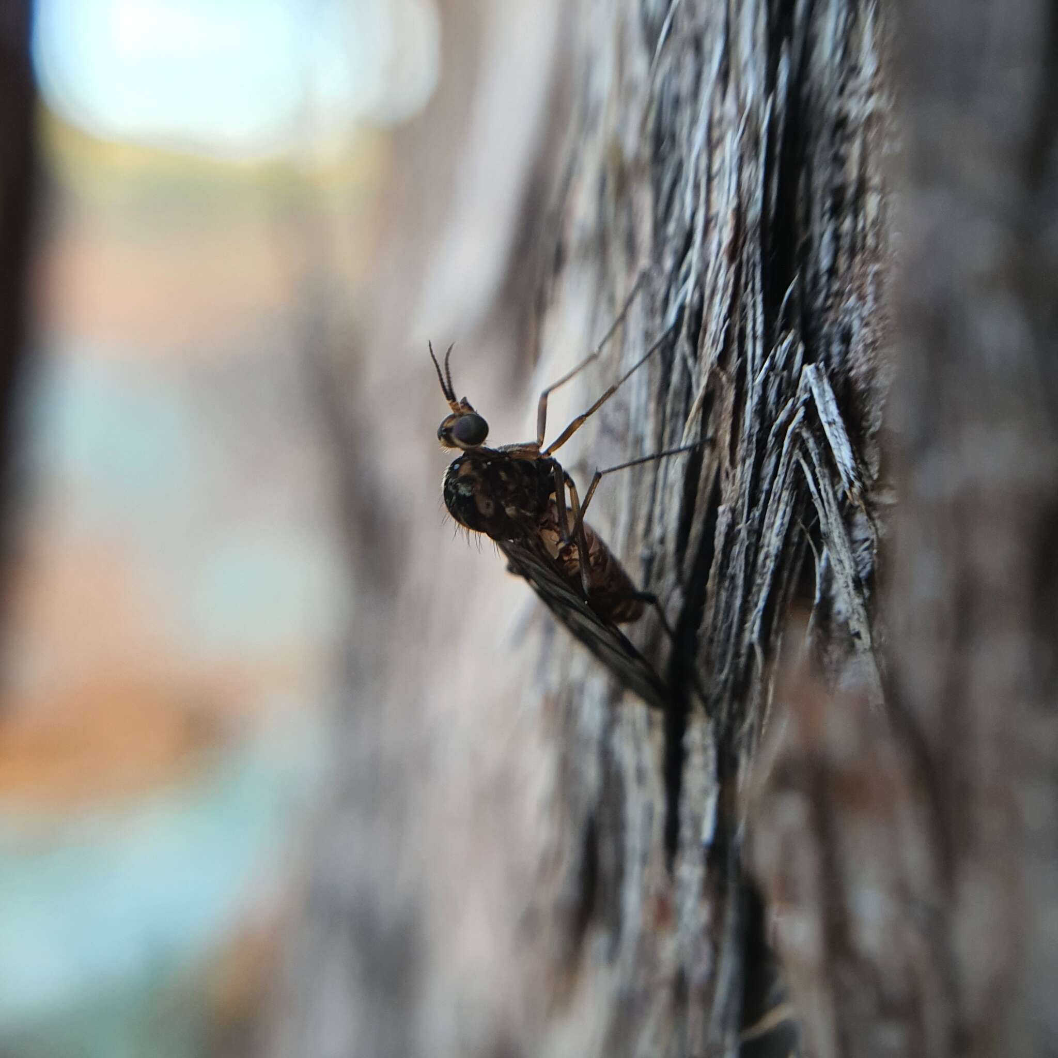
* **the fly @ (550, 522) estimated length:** 1 centimetre
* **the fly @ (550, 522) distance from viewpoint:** 3 centimetres
